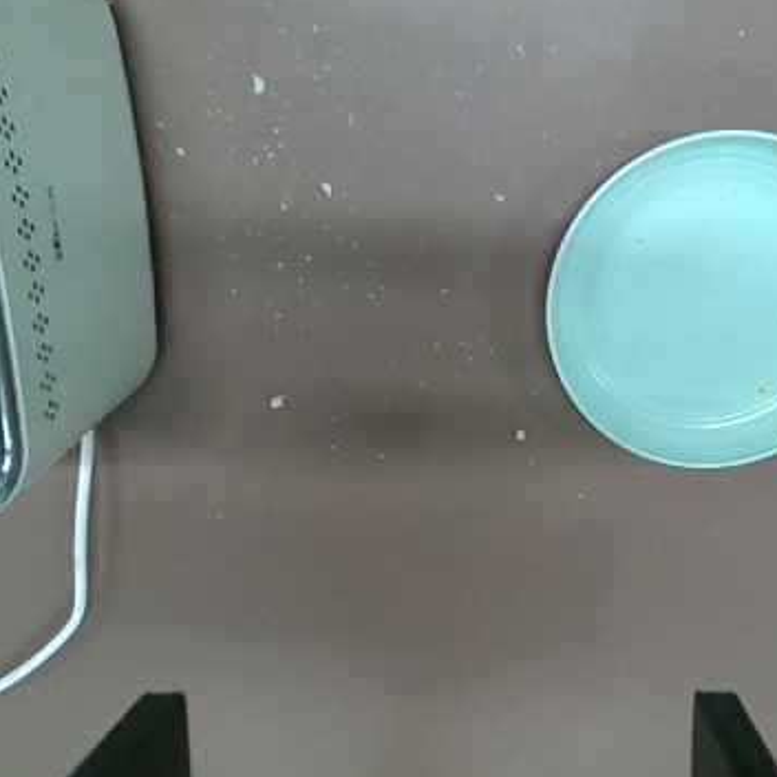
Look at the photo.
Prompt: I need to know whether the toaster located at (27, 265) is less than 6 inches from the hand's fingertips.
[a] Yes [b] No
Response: [b] No

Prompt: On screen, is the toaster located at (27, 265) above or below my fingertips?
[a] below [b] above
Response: [b] above

